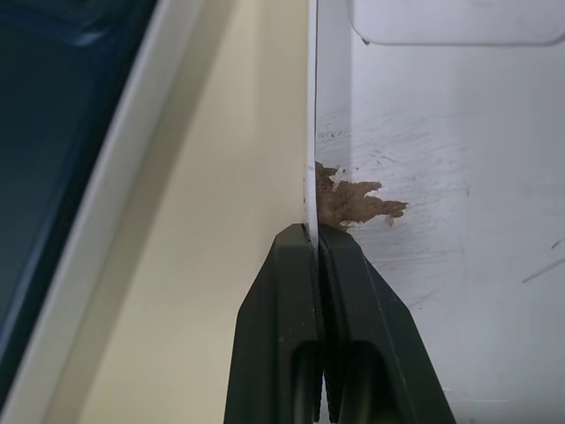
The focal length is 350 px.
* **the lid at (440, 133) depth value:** 10.9 cm
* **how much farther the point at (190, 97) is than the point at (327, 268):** 4.9 cm
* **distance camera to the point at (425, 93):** 11.1 cm
